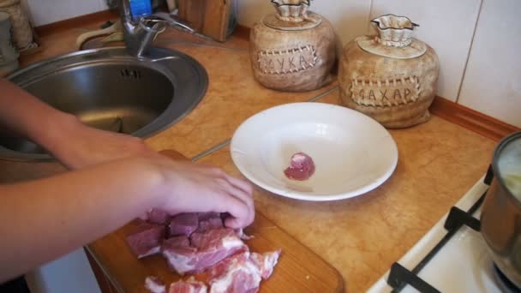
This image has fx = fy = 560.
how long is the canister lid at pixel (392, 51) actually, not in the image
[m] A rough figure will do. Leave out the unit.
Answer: 0.10
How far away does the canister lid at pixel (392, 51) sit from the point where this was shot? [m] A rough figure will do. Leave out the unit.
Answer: 0.80
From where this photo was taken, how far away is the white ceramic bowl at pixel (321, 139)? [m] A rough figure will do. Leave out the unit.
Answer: 0.84
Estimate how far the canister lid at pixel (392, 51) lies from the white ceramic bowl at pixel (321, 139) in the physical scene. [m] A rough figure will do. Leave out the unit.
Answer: 0.16
